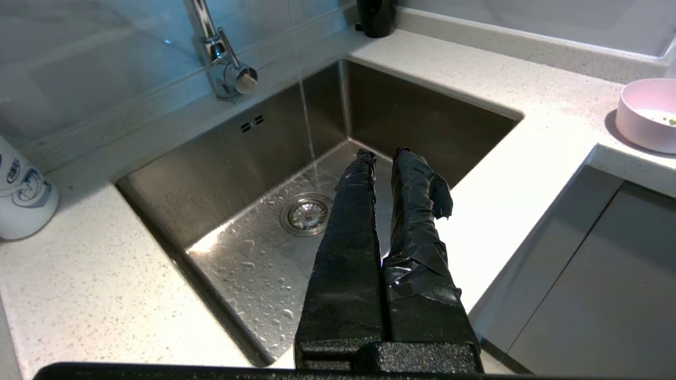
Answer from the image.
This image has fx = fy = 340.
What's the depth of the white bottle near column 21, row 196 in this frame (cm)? 40.1 cm from the camera.
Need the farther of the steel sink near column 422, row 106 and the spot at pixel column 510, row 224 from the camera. The steel sink near column 422, row 106, it's more distant.
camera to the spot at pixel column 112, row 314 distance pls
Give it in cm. 33.8 cm.
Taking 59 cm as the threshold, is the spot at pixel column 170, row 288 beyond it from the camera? No.
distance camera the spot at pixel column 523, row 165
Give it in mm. Around 427 mm.
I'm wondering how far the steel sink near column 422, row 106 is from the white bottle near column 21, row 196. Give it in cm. I get 60.3 cm.
